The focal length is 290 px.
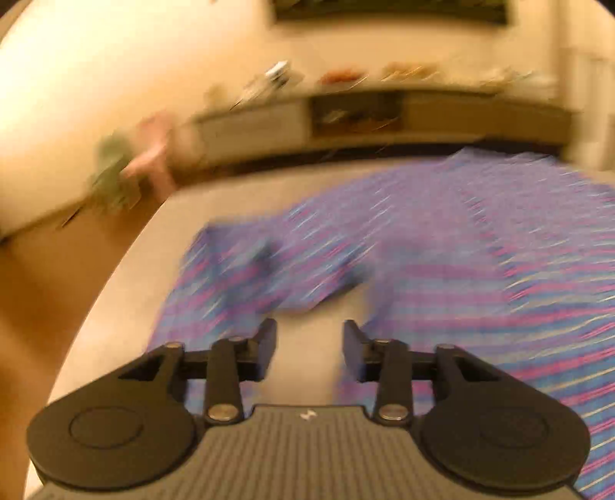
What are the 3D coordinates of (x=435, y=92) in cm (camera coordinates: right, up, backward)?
(65.8, 91.0, -123.4)

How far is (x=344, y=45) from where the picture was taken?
1344 millimetres

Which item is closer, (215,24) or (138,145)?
(215,24)

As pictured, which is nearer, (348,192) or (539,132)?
(348,192)

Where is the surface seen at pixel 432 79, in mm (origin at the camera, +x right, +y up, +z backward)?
(724, 1103, -1353)

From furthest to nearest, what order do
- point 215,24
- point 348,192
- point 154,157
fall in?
point 154,157, point 215,24, point 348,192

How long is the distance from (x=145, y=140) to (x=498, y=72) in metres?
2.51

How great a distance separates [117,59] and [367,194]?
204.6cm

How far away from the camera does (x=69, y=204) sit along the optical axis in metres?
1.91

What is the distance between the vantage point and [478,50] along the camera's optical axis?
49.85 inches

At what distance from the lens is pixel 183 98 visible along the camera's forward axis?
1506mm

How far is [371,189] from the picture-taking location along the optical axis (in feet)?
1.32

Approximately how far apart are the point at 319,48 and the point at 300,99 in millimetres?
463

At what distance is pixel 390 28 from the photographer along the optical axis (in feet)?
4.09

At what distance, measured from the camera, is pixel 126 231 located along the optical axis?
60.90 inches

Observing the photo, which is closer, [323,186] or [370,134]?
[323,186]

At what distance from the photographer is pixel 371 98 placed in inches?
52.53

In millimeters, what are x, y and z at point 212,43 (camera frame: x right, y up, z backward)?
(-599, 1323, -1281)

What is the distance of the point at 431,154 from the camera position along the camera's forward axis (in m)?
1.51

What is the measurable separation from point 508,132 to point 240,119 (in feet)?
5.20

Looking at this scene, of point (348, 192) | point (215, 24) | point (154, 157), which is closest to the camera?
point (348, 192)

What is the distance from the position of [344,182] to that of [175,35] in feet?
5.68

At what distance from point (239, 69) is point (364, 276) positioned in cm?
171.7
